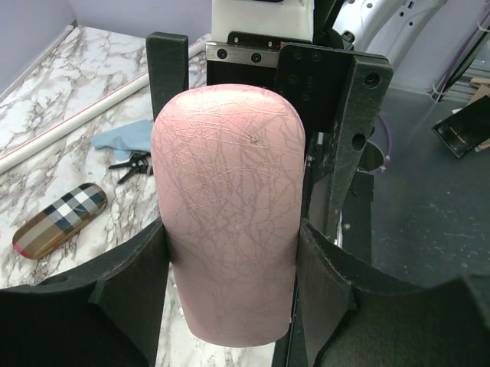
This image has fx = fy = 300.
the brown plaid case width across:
64 millimetres
